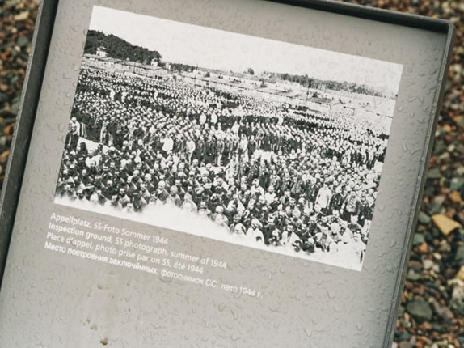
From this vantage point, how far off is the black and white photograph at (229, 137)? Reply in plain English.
From the lens, the black and white photograph at (229, 137) is about 73.5cm away.
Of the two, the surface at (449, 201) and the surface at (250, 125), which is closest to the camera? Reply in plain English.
When the surface at (449, 201) and the surface at (250, 125) are compared by distance to the camera, the closer is the surface at (250, 125).
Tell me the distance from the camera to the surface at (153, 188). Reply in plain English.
As far as I can tell, the surface at (153, 188) is 73.6cm from the camera.
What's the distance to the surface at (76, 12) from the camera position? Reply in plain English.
The surface at (76, 12) appears at a camera distance of 74.4cm.
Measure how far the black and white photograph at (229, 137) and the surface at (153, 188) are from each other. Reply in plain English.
The straight-line distance between the black and white photograph at (229, 137) and the surface at (153, 188) is 9.1cm.
